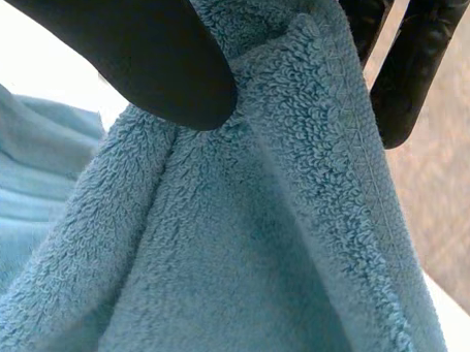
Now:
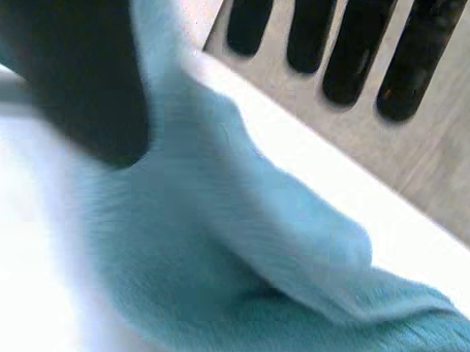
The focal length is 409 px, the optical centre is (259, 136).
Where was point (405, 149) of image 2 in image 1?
[436, 226]
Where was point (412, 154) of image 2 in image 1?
[443, 232]
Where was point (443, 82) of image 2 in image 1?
out of view
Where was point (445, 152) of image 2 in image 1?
out of view
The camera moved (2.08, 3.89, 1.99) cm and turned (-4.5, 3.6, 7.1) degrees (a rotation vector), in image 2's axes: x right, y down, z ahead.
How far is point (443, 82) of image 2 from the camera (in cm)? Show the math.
In image 1: out of view, so can't triangulate
Depth by eye ≈ 63.9 cm
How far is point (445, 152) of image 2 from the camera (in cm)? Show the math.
In image 1: out of view, so can't triangulate
Depth by eye ≈ 63.3 cm
